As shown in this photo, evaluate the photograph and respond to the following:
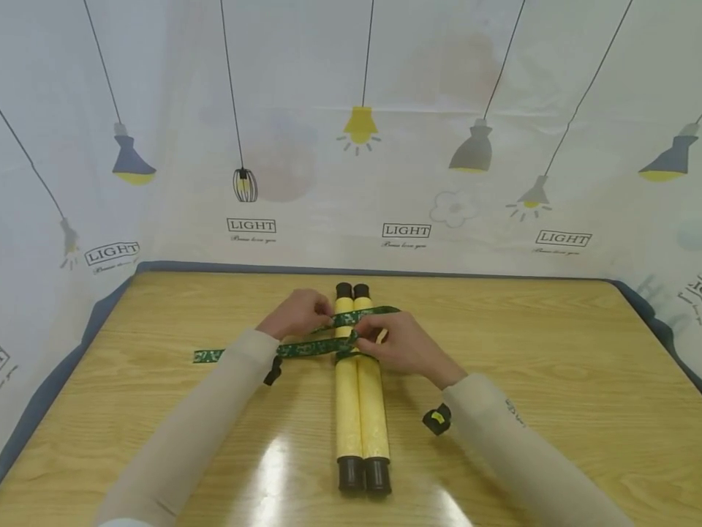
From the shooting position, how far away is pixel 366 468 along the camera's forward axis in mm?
464

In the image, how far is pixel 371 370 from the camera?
0.57 metres

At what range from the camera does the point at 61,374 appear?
555mm

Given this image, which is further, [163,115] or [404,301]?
[404,301]

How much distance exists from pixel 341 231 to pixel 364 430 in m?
0.39

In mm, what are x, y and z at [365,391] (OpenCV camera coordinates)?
(20, 209, 539)

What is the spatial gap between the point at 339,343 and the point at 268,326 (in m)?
0.12

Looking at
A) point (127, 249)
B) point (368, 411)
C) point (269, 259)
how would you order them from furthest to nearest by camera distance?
1. point (269, 259)
2. point (127, 249)
3. point (368, 411)

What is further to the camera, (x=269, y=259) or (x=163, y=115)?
(x=269, y=259)

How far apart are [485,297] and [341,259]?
295 mm

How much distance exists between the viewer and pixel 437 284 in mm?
764

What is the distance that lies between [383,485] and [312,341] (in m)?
0.26

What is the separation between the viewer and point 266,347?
1.526ft

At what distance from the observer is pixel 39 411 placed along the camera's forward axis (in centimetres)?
51.4

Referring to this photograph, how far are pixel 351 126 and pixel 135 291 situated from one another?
542mm

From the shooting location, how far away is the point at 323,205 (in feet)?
2.20

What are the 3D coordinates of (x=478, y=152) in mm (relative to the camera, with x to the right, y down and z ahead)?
(206, -200, 608)

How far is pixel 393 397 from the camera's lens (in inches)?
22.32

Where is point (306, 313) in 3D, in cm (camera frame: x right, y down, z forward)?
(-6.6, 8.2, 54.3)

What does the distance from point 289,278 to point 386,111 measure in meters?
0.40

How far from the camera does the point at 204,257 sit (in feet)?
2.39

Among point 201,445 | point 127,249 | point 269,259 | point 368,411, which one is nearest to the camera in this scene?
point 201,445

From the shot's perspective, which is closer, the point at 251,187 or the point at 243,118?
the point at 243,118
